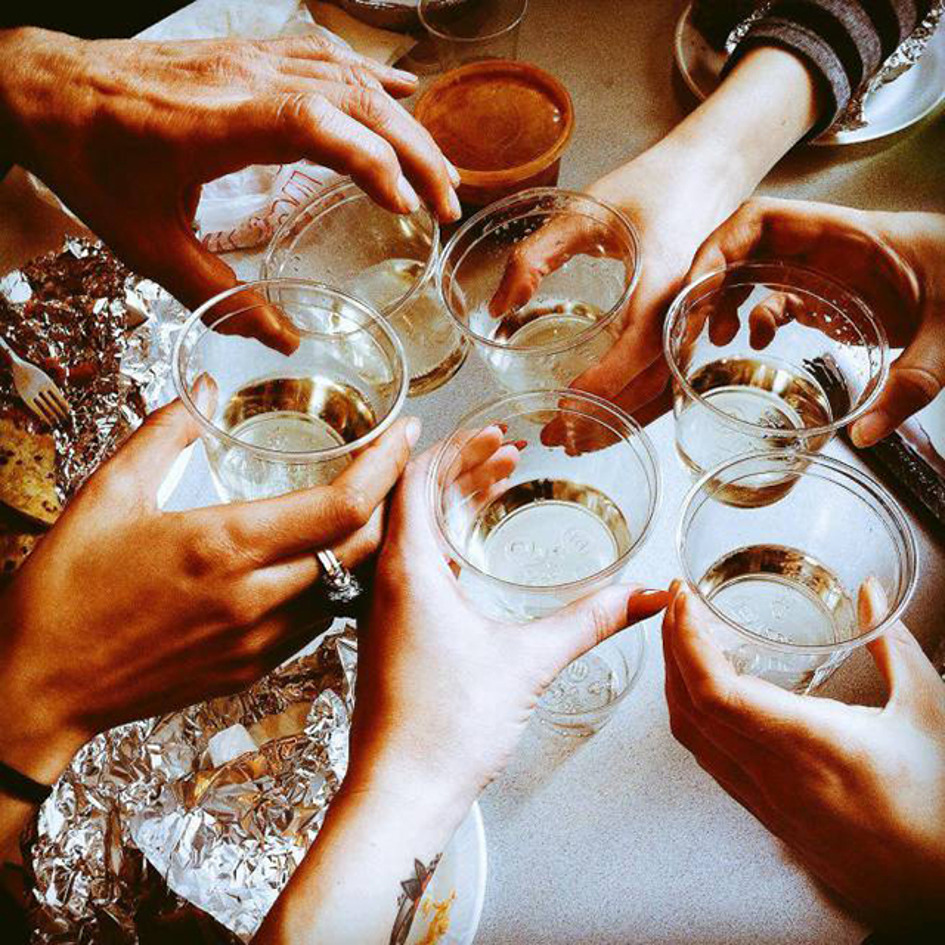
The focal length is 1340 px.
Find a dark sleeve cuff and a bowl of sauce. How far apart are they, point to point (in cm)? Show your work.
Dark sleeve cuff: at (811, 56), depth ≈ 84.7 cm
Bowl of sauce: at (499, 126), depth ≈ 84.9 cm
Difference in the image plane ≈ 20.2 cm
Depth difference = 84.9 - 84.7 = 0.2 cm
Total distance = √(difference in the image plane² + depth difference²) = √(20.2² + 0.2²) = 20.2 cm
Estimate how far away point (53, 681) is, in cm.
68.4
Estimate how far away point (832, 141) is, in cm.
87.9
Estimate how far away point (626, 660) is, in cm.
75.8
